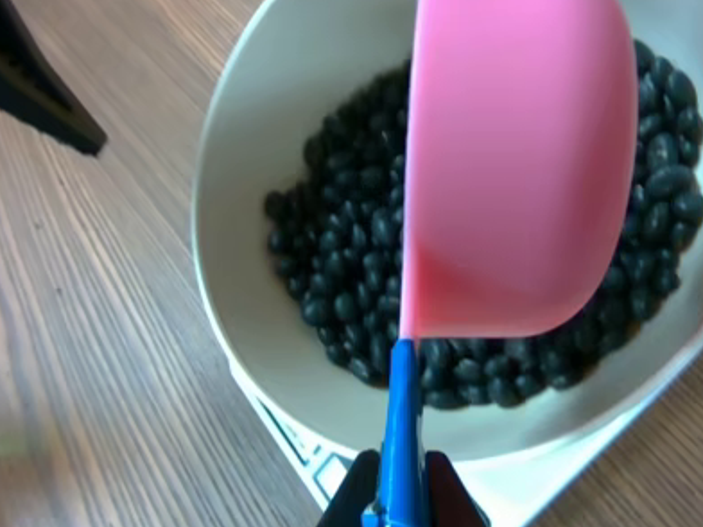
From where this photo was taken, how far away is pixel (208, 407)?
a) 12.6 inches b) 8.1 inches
a
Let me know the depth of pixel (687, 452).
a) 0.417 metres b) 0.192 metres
b
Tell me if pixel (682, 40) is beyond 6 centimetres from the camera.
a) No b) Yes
b
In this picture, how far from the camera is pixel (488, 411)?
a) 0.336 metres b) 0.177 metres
b
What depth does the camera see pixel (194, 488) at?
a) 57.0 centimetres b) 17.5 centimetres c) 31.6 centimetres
c
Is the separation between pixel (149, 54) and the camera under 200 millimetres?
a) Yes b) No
b
